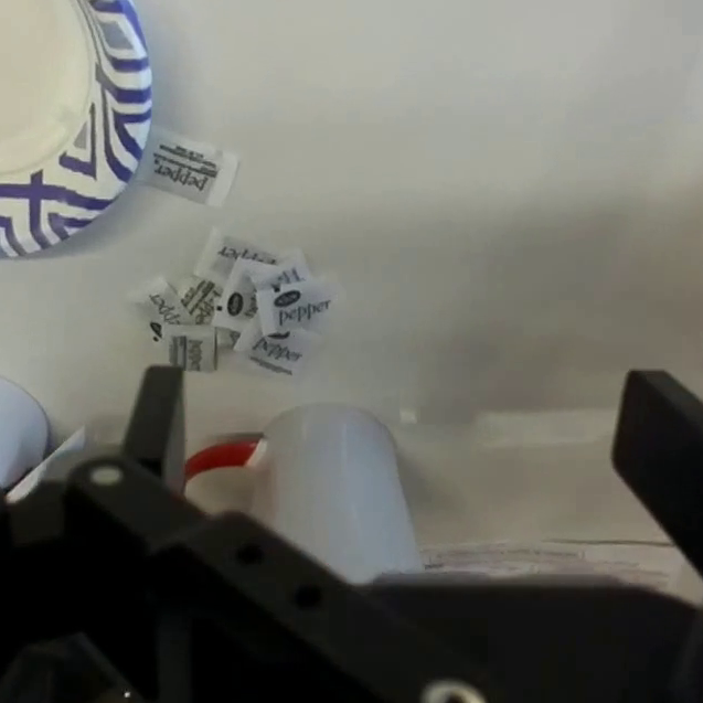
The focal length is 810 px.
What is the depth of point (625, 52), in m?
0.30
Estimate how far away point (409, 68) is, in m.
0.31
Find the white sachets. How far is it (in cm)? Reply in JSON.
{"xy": [251, 304], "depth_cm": 37.4}
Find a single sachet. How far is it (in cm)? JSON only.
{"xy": [193, 167], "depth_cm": 33.6}
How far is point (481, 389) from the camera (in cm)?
40.2
